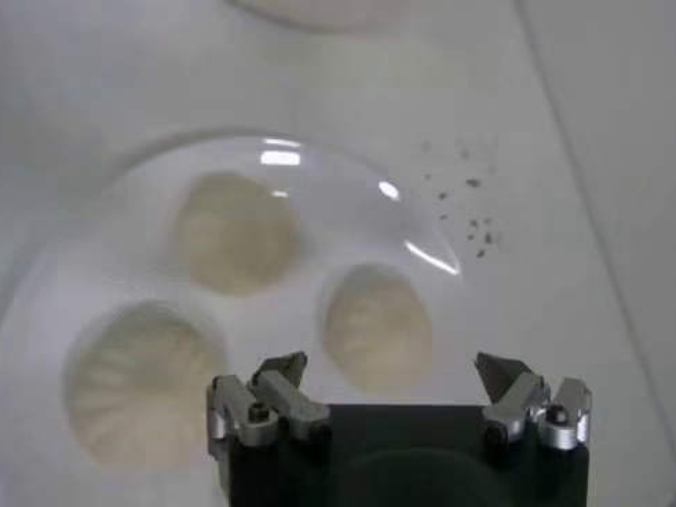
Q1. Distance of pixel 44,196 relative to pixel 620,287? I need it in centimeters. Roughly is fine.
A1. 52 cm

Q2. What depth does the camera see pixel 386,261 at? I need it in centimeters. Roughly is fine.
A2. 36 cm

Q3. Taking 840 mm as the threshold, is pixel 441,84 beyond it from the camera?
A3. No

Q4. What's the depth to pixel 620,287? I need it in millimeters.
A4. 458 mm

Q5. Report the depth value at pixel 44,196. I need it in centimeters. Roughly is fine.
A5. 30 cm

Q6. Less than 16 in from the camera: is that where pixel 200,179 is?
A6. Yes

